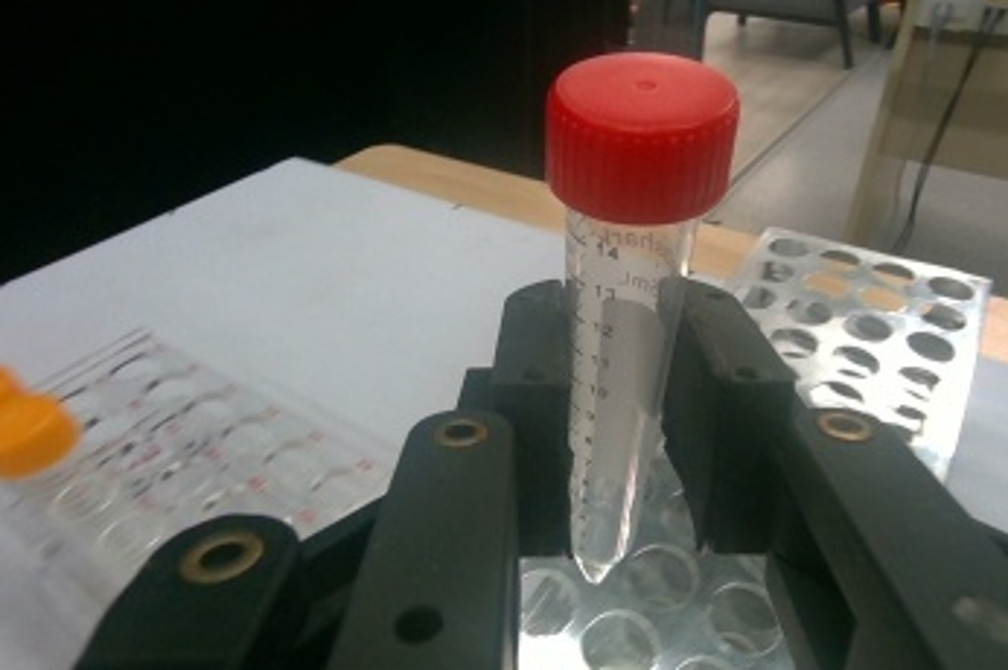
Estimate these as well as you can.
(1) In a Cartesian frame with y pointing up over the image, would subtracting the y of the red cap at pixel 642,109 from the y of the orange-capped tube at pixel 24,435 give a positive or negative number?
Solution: negative
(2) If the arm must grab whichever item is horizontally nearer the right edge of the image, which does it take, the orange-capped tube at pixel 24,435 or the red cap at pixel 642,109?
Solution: the red cap
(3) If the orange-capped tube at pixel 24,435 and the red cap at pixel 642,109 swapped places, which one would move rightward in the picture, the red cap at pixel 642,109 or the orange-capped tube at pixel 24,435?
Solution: the orange-capped tube
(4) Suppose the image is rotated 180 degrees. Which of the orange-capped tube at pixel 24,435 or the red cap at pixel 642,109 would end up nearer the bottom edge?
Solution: the red cap
